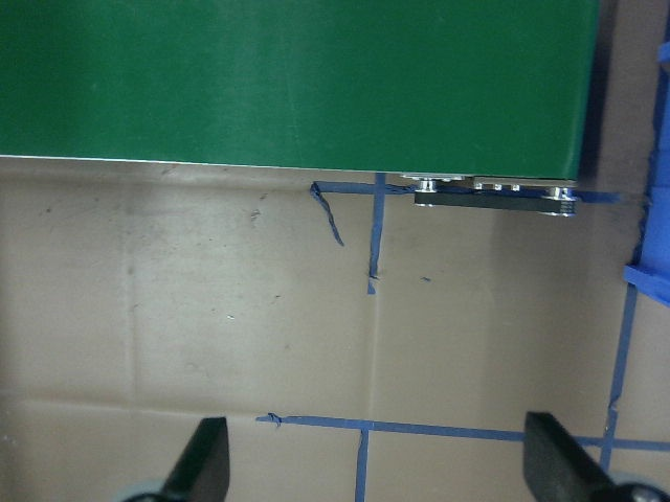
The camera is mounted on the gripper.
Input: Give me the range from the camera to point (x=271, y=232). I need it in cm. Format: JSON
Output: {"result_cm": 47.1}
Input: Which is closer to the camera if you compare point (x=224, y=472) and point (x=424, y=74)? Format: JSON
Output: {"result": "point (x=224, y=472)"}
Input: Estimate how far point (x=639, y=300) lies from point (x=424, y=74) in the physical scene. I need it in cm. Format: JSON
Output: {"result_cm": 29.1}
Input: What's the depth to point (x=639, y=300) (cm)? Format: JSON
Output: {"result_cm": 44.9}
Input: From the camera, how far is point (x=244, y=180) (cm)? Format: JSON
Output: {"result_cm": 46.4}
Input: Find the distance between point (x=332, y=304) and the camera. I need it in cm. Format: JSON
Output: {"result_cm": 47.8}
